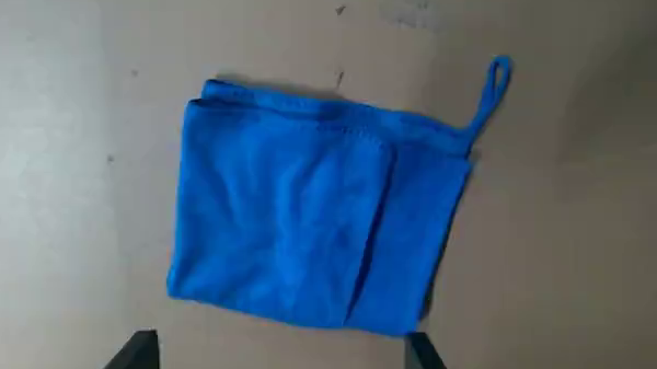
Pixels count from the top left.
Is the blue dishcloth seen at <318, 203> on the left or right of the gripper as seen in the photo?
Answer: Pretty sure it's right.
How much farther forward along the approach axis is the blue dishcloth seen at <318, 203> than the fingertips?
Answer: Close to 0.11 m.
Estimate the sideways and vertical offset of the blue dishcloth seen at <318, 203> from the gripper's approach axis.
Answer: The gripper should go 0.01 m to the right and 0.03 m up.
